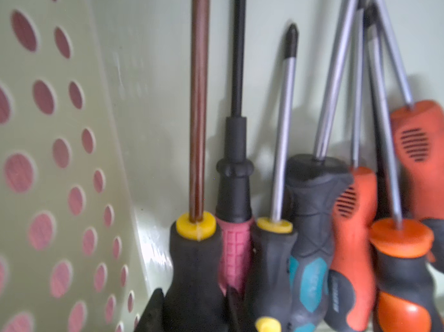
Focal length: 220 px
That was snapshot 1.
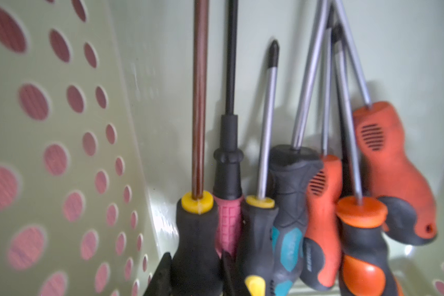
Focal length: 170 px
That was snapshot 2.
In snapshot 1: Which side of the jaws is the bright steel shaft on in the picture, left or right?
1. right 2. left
1
